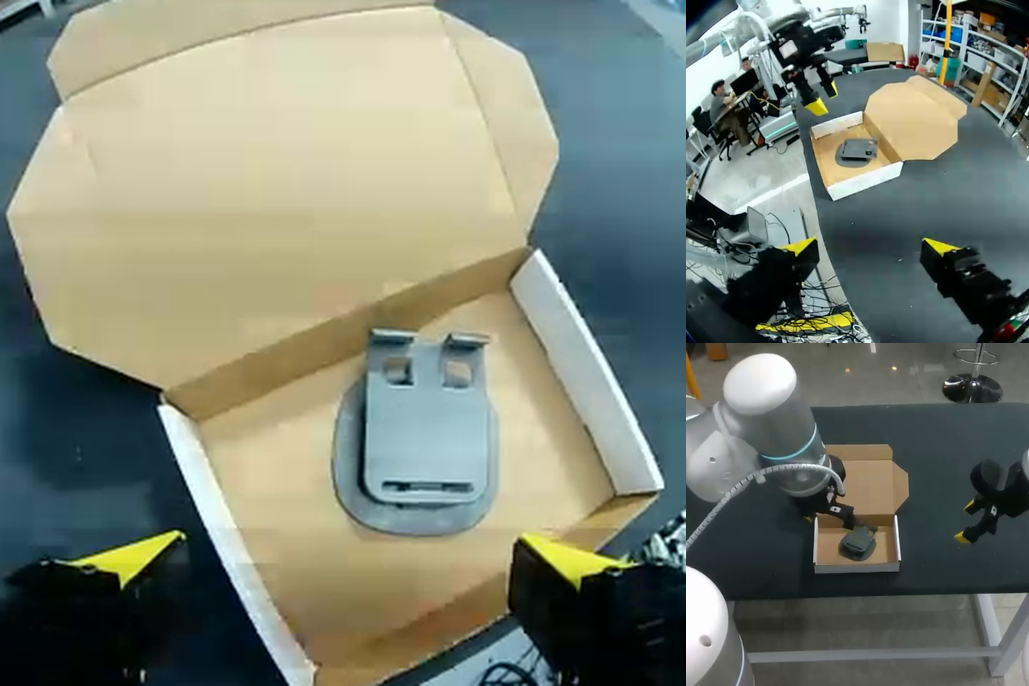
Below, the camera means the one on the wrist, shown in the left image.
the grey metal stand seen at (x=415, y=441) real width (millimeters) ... 76
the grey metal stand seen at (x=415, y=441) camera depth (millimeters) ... 205
